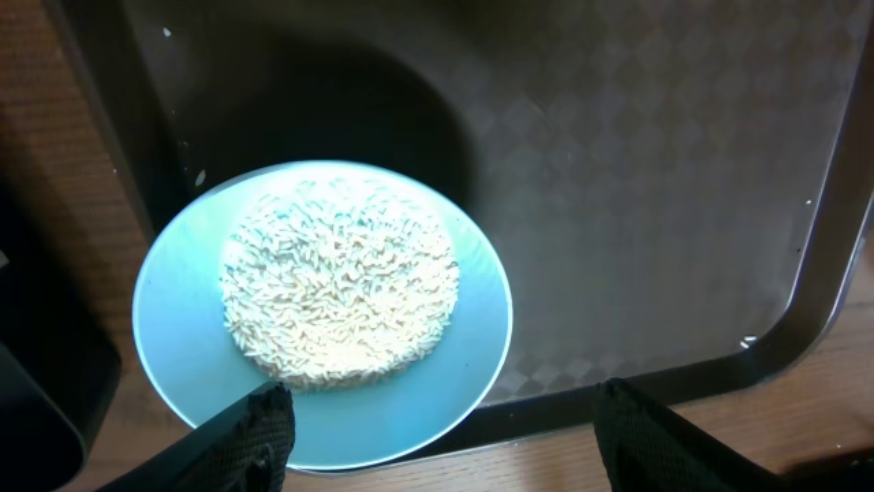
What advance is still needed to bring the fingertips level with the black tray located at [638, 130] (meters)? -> 0.113 meters
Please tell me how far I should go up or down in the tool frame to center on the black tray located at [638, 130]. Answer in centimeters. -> up 3.5 centimeters
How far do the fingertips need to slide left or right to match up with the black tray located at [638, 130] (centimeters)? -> right 8.2 centimeters
